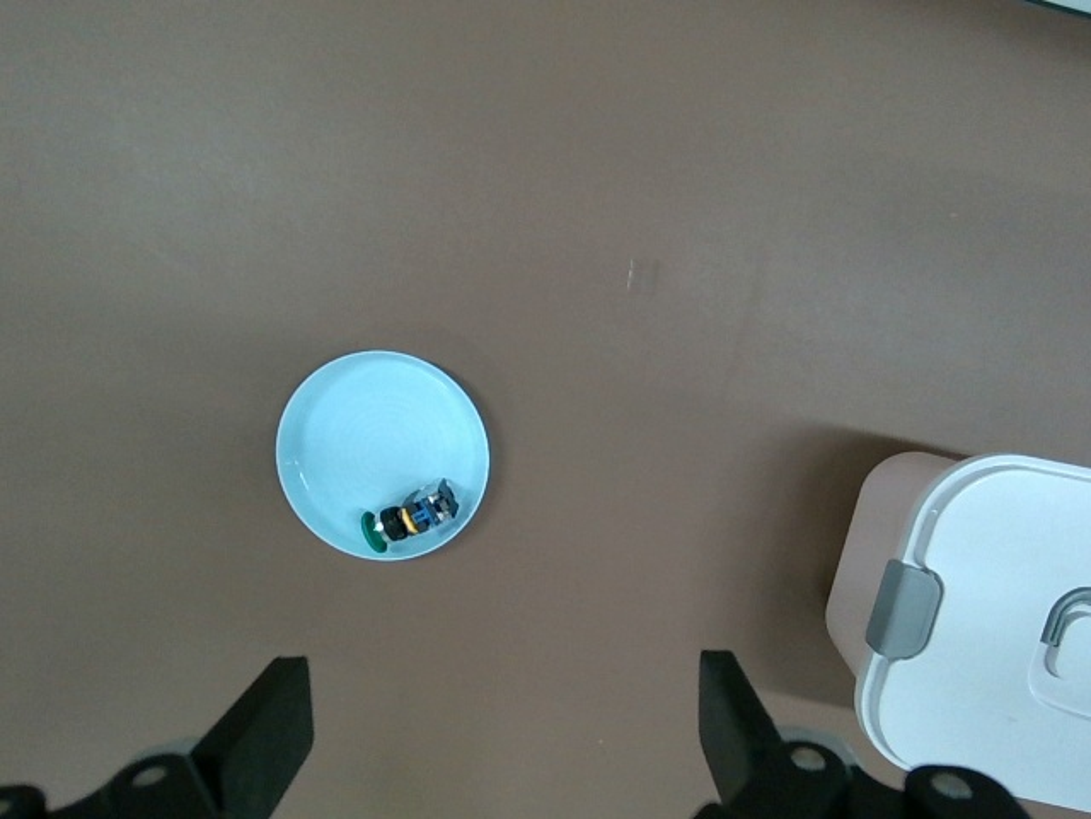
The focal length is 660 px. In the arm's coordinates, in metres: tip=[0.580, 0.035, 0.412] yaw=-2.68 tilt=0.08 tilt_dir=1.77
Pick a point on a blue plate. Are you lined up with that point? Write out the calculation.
Blue plate: pixel (380, 425)
Where the gripper would land: (549, 409)
Gap right in the image ≈ -0.149 m
Gap up in the image ≈ -0.012 m
Image right, in the arm's axes = (cos(yaw), sin(yaw)) = (cos(-2.68), sin(-2.68)) = (-0.895, -0.445)
Image up, in the arm's axes = (-sin(yaw), cos(yaw)) = (0.445, -0.895)
Move = gap right × image right + gap up × image up = -0.149 × (-0.895, -0.445) + (-0.012) × (0.445, -0.895) = (0.128, 0.077) m
Goal = tip + move = (0.580, 0.035) + (0.128, 0.077) = (0.708, 0.112) m
Distance to move = √(0.128² + 0.077²) = 0.149 m
Lined up (within 0.02 m)? 0.149 ≥ 0.02, so no
